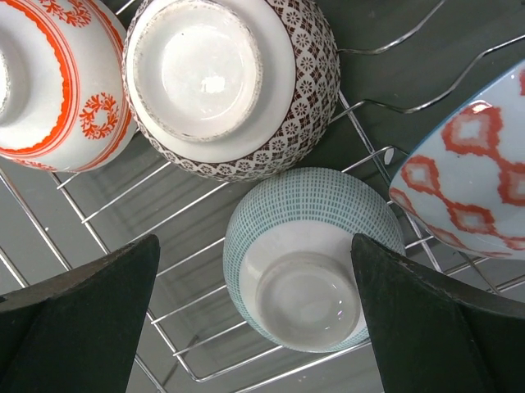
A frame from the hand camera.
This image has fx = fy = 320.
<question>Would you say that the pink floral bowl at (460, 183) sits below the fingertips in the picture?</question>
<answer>No.</answer>
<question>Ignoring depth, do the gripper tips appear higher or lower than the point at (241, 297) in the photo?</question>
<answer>The gripper tips are higher in the photo.</answer>
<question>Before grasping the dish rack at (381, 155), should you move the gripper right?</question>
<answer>yes</answer>
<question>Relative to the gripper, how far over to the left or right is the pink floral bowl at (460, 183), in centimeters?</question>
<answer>Probably 7.1 centimeters right.</answer>
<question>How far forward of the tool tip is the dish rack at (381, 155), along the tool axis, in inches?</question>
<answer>Roughly 2.9 inches ahead of the tips.</answer>
